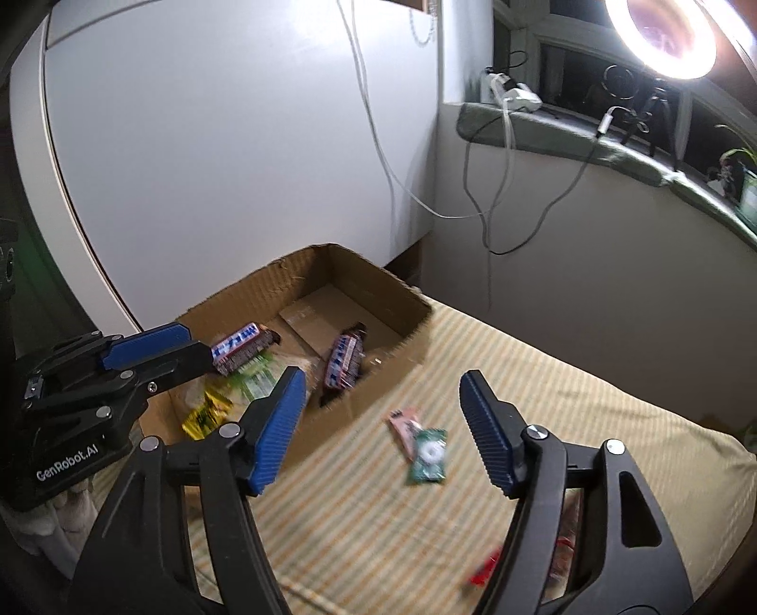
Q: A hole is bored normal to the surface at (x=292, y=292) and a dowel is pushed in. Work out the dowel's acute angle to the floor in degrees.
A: 15
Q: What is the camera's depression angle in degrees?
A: 45
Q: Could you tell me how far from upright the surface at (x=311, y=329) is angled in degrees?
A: 87
